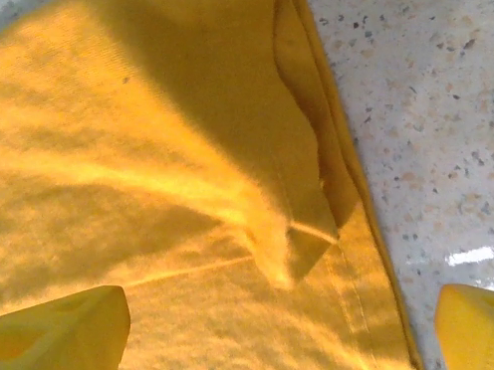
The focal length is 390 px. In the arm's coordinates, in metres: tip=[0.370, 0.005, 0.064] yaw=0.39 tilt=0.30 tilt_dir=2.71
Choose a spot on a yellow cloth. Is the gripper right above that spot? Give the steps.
Yellow cloth: at (155, 147)
Where the gripper would land: (300, 248)
Gap right in the image ~ -0.049 m
Gap up in the image ~ 0.030 m
Image right, in the arm's axes = (cos(yaw), sin(yaw)) = (cos(0.39), sin(0.39)) = (0.925, 0.380)
Image up, in the arm's axes = (-sin(yaw), cos(yaw)) = (-0.380, 0.925)
Move = gap right * image right + gap up * image up = -0.049 * (0.925, 0.380) + 0.030 * (-0.380, 0.925) = (-0.057, 0.009) m
Goal = tip + move = (0.370, 0.005) + (-0.057, 0.009) = (0.313, 0.014) m
Distance to move = sqrt((-0.057)**2 + 0.009**2) = 0.058 m
Lined up (within 0.02 m)? 0.058 >= 0.02, so no
